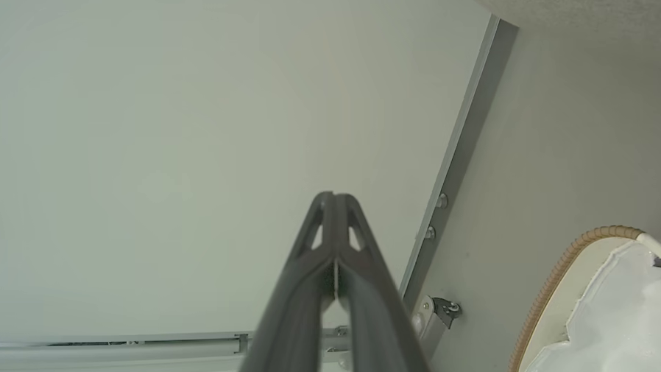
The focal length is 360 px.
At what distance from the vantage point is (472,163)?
838 millimetres

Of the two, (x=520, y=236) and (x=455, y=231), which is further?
(x=455, y=231)

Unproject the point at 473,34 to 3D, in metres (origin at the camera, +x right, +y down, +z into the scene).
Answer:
(0.263, -0.279, 0.669)

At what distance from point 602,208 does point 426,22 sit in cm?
41.6

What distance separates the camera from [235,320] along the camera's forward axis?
0.943 metres

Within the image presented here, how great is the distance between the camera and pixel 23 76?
0.575 m

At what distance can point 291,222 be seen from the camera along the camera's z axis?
0.812 m

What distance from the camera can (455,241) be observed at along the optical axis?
87.9 cm

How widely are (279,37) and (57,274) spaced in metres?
0.714

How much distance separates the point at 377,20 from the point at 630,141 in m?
0.429

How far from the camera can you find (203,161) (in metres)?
0.716

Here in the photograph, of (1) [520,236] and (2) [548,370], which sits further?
(1) [520,236]

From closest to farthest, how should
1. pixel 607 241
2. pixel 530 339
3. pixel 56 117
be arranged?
pixel 607 241 → pixel 530 339 → pixel 56 117

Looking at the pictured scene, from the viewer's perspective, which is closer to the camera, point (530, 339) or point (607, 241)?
point (607, 241)

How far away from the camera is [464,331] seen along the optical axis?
2.672 ft

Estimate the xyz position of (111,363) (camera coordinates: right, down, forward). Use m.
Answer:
(-0.528, 0.427, 0.820)

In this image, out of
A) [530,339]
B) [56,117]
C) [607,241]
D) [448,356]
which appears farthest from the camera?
[448,356]

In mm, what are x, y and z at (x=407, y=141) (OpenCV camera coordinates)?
(161, -94, 758)

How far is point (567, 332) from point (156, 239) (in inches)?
30.11

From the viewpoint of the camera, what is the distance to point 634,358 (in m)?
0.395

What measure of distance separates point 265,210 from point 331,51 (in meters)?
0.358

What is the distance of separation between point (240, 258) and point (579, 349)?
0.670 m

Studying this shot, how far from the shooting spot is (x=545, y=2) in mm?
245
